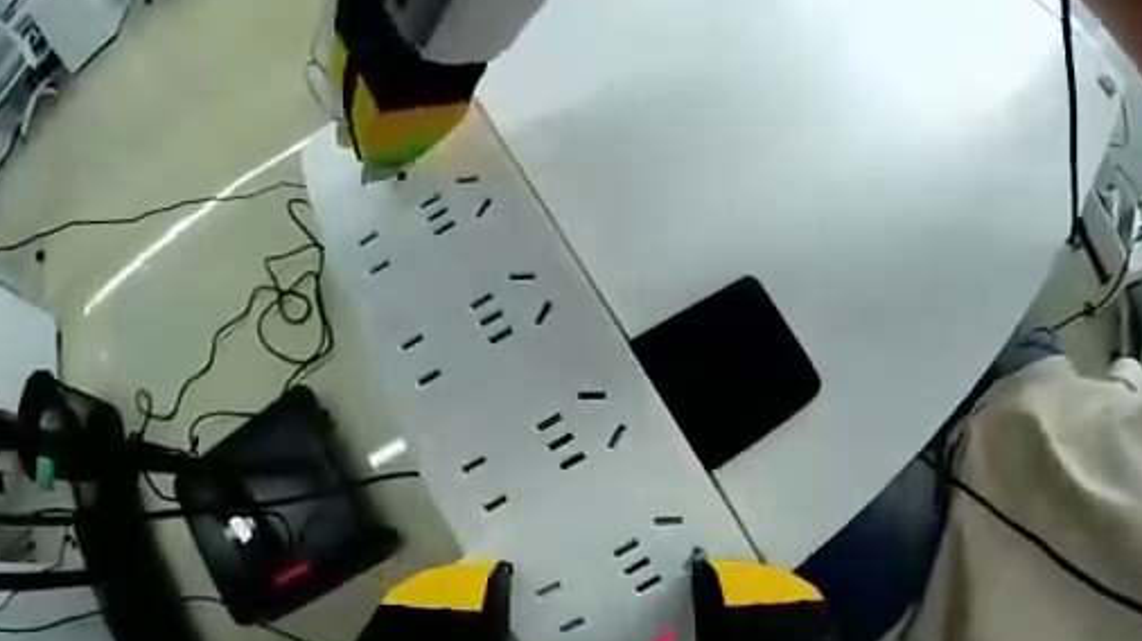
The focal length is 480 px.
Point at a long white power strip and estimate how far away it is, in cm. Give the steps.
Pixel: (515, 411)
Opposite edges: (409, 450), (615, 324)
Apparent size = sqrt((615 - 409)^2 + (450 - 324)^2) = 241 px
Actual size ≈ 7.2 cm
Distance = focal length * actual size / apparent size = 480 * 7.2 / 241 = 14.3 cm
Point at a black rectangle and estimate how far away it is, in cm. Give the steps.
Pixel: (725, 366)
Opposite edges: (690, 305), (768, 432)
Apparent size = sqrt((768 - 690)^2 + (432 - 305)^2) = 149 px
Actual size ≈ 5.0 cm
Distance = focal length * actual size / apparent size = 480 * 5.0 / 149 = 16.1 cm
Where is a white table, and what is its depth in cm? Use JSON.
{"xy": [856, 141], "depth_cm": 19.4}
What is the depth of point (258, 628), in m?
0.697
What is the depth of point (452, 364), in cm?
13.6
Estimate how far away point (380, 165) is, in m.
0.123
